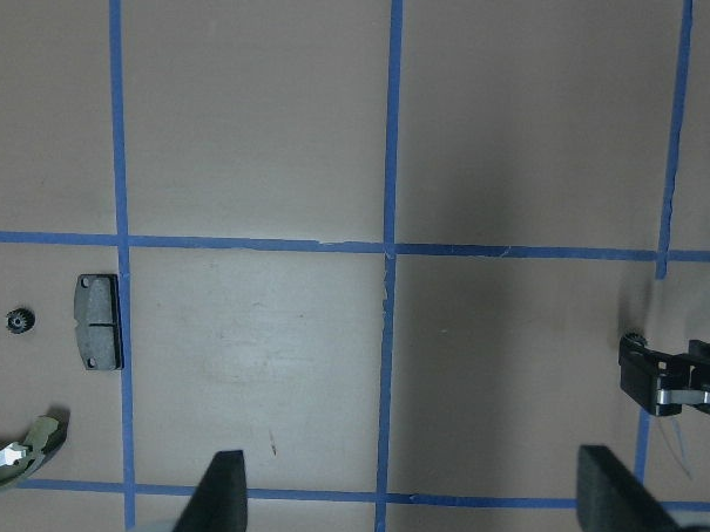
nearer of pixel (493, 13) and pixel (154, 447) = pixel (493, 13)
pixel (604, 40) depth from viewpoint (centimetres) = 41.3
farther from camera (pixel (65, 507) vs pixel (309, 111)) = pixel (65, 507)
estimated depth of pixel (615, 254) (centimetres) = 44.4
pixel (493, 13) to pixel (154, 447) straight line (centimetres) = 46.5
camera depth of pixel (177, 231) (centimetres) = 45.5
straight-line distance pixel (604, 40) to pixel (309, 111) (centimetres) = 23.6
